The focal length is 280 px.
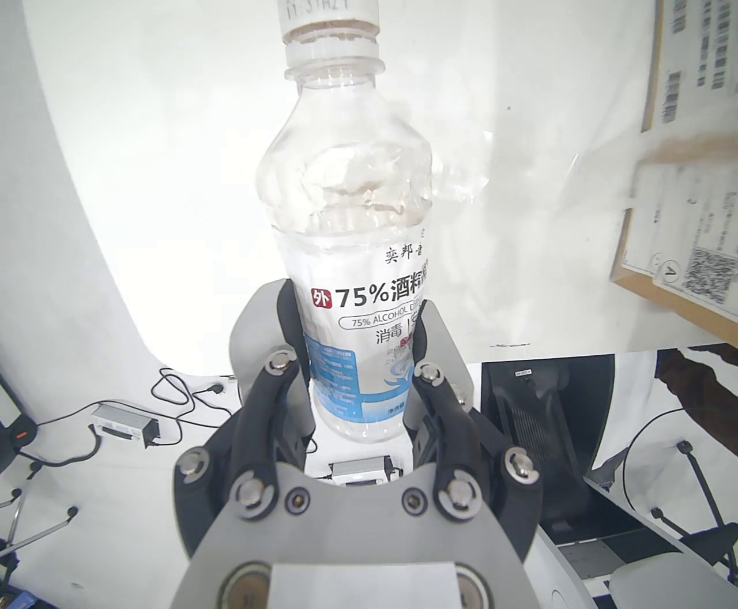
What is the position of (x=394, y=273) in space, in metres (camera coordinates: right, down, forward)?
(0.013, -0.012, 0.097)

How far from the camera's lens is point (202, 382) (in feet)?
3.476

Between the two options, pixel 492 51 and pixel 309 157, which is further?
pixel 492 51

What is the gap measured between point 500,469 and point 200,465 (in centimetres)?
7.7

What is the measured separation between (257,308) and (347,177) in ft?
0.195

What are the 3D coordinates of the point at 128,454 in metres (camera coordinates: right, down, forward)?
(-1.130, 0.723, 1.275)

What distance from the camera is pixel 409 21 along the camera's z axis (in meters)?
0.160

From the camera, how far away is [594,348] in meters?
0.255

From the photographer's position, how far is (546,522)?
1.974 feet

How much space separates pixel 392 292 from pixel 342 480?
134.6cm

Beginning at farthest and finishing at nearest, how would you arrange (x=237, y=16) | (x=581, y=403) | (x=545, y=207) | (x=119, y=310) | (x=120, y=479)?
(x=120, y=479)
(x=119, y=310)
(x=581, y=403)
(x=545, y=207)
(x=237, y=16)

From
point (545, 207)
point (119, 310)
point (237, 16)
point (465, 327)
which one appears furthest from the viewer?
point (119, 310)

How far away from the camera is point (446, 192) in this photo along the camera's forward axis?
20.3 centimetres

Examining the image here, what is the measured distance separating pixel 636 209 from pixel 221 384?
3.956 feet

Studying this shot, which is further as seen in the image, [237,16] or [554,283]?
[554,283]

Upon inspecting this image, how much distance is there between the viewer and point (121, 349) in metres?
1.023

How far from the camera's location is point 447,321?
0.248 meters

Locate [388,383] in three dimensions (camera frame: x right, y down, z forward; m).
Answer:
(0.013, 0.034, 0.122)

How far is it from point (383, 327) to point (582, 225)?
8.16 inches

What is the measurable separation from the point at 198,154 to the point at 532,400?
869mm

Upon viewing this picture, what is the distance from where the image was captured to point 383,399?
0.125 meters

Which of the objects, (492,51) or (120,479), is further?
(120,479)

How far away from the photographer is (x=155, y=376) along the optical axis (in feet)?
3.495
